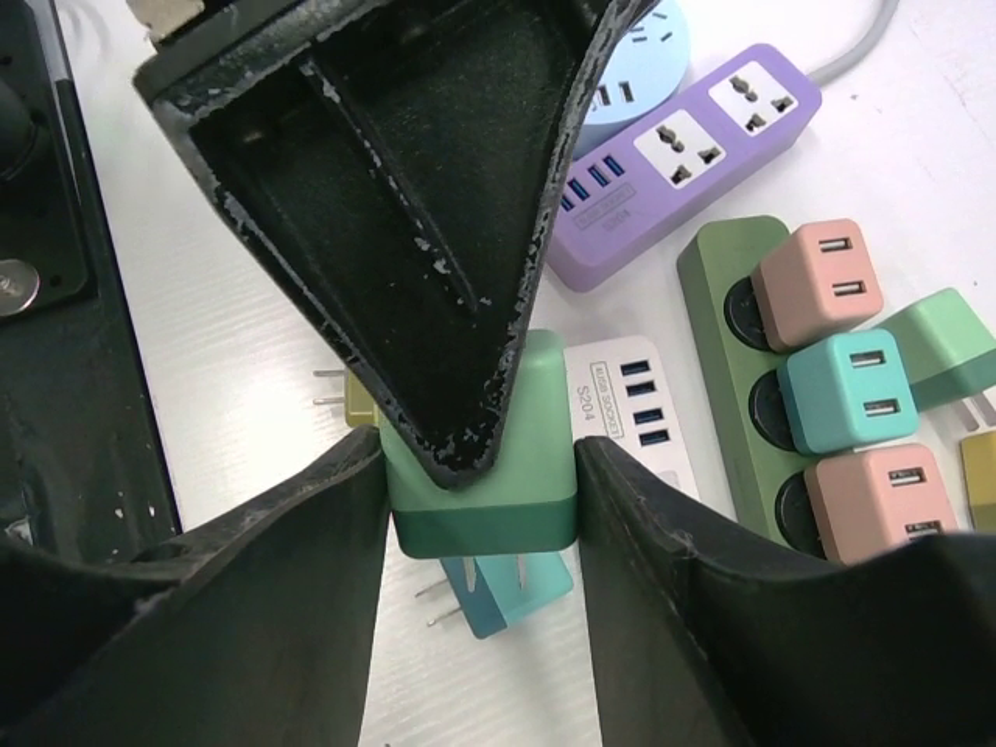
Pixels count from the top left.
Input: I'd like the distance from the camera to the round blue socket hub at (648, 66). Round it.
Output: 0.31 m.
Input: How wide must the gripper open to fit around the teal plug at (845, 388)? Round it.
Output: Maybe 0.05 m.
Input: need distance the white power strip at (620, 396) to the teal plug at (845, 388)
Round it.
Output: roughly 0.08 m
